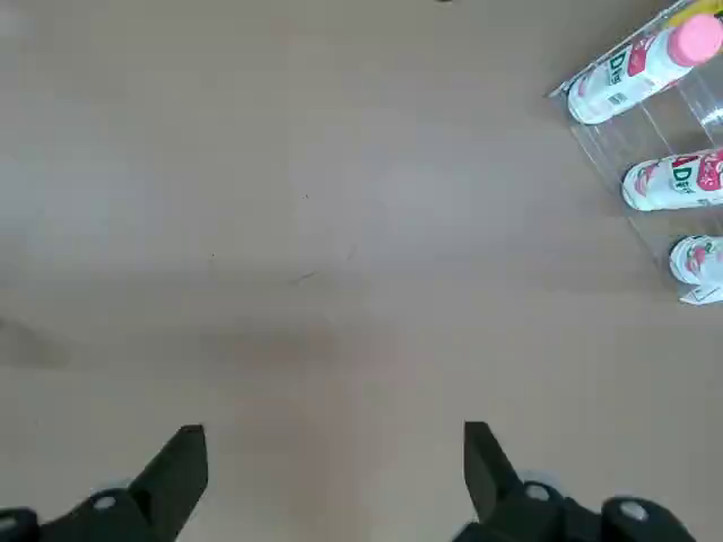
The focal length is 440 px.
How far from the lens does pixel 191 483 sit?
0.128 m

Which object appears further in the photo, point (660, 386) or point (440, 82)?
point (660, 386)

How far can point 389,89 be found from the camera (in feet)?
1.911

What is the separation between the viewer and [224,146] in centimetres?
59.3

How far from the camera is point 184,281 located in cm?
61.2

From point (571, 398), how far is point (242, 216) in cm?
53.1

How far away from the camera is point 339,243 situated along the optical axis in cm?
60.4

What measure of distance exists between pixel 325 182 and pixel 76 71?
0.367 meters

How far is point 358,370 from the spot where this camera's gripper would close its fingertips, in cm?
47.5

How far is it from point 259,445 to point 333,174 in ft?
1.324

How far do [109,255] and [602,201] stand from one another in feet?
2.257

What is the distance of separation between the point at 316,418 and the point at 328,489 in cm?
11.1

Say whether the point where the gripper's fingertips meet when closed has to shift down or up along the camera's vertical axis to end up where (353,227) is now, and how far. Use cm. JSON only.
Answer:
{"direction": "up", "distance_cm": 11.7}

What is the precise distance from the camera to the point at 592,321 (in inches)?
24.08

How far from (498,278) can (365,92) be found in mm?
312

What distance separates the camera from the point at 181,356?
2.044 feet

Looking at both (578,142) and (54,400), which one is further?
(54,400)

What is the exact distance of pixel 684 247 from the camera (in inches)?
22.80

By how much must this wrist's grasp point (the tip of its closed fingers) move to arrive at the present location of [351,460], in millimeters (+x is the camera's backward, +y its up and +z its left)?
(-481, -219, 8)

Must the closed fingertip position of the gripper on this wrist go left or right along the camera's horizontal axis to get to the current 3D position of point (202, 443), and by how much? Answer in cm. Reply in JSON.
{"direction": "left", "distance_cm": 4.4}

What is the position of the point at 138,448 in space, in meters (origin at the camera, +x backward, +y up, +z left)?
(-0.638, -0.259, 0.330)

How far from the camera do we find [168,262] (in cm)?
61.0

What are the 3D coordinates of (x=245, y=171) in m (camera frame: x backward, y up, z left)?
(-0.596, 0.139, 0.160)

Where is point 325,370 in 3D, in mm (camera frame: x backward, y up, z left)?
(-623, -140, 53)
